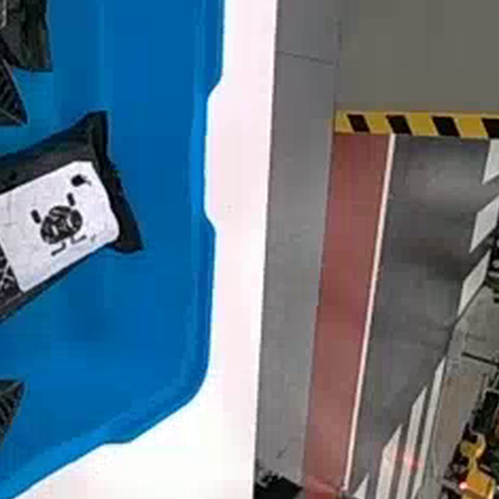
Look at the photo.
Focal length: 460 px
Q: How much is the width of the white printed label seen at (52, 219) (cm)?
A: 6.4 centimeters.
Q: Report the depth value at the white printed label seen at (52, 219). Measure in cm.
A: 24.4 centimeters.
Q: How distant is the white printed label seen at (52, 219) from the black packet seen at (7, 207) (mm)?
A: 25 millimeters.
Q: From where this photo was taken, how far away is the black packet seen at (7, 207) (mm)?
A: 227 millimeters.
